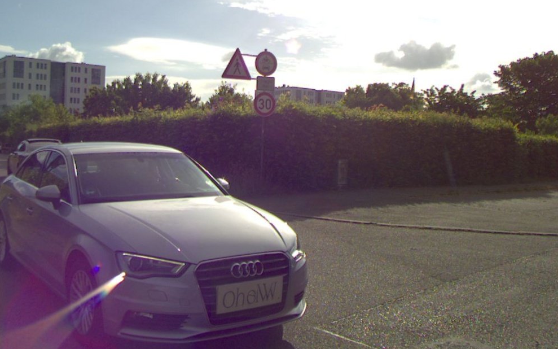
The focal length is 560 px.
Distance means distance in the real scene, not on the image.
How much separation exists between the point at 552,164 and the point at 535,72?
84.1ft

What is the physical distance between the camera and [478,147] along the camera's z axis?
2138 cm

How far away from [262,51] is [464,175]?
992 cm

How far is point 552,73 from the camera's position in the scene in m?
50.6

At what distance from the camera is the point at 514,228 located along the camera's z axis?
10.4 m

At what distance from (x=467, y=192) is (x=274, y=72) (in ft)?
23.1

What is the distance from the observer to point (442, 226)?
1032 centimetres

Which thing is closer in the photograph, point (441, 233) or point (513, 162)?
point (441, 233)

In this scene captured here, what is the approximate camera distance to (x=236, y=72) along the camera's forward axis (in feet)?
44.4

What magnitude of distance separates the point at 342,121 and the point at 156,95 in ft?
51.0

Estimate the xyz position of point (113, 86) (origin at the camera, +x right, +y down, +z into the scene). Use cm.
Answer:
(-1024, -523, 3325)

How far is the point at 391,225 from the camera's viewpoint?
10420 millimetres

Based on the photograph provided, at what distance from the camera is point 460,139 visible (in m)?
20.4

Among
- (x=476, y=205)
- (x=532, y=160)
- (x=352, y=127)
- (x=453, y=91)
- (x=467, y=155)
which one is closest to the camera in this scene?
(x=476, y=205)

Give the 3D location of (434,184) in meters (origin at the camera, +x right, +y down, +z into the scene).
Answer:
(4.95, 0.27, 19.38)

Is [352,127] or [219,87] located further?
[219,87]

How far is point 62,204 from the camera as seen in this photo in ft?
14.2

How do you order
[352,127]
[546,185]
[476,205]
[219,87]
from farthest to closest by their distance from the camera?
1. [219,87]
2. [546,185]
3. [352,127]
4. [476,205]

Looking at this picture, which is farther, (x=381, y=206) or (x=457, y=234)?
(x=381, y=206)

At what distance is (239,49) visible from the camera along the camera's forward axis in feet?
44.2

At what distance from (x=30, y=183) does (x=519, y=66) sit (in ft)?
171

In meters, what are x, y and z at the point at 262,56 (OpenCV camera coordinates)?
(-0.44, -2.80, 13.76)

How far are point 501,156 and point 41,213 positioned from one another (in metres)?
21.0
